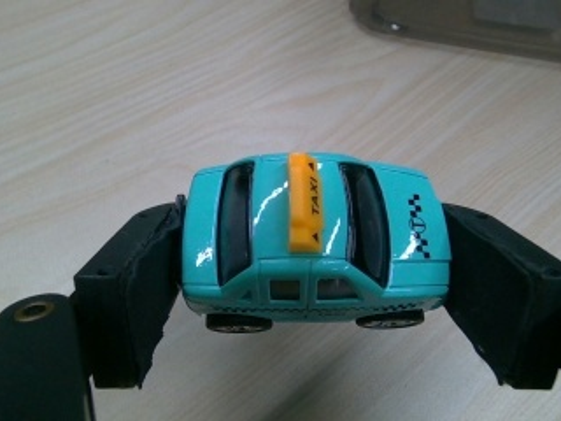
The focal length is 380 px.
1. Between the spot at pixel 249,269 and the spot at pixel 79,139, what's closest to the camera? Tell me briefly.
The nearer one is the spot at pixel 249,269.
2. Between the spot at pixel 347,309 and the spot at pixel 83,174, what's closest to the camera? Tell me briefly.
The nearer one is the spot at pixel 347,309.
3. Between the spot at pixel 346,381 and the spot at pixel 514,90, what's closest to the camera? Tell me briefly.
The nearer one is the spot at pixel 346,381.
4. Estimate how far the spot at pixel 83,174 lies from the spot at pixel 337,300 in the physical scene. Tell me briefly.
Somewhere around 14.7 centimeters.
